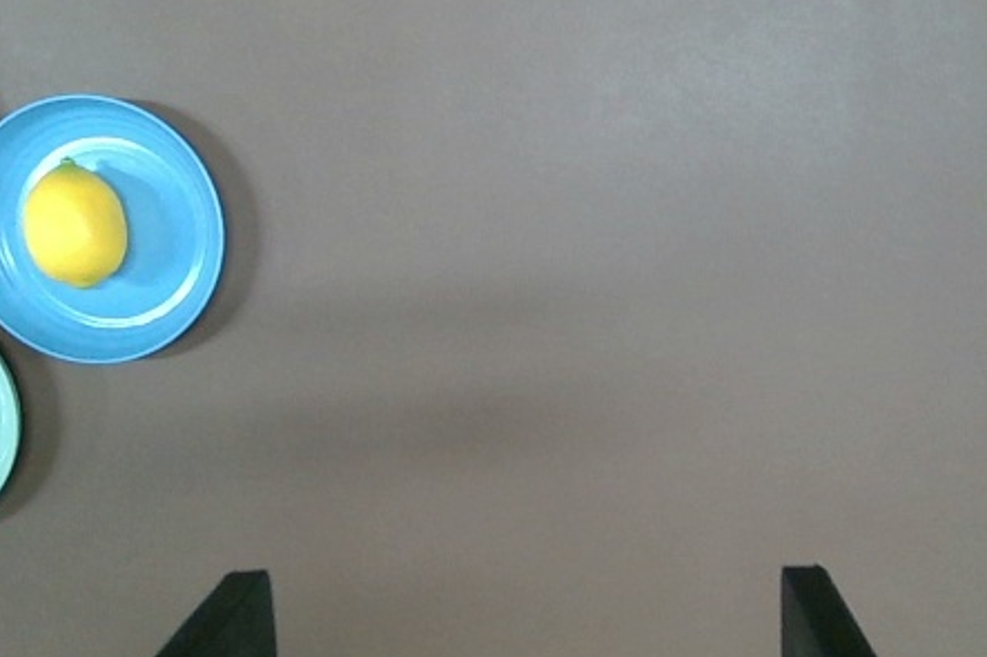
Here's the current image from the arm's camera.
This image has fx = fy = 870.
I'd like to know the distance between the lemon located at (76,221) and the blue plate located at (170,299). I need it in cm. 9
Does the lemon located at (76,221) surpass 20 centimeters in width? no
The blue plate located at (170,299) is how far from the camera? I need it in cm. 65
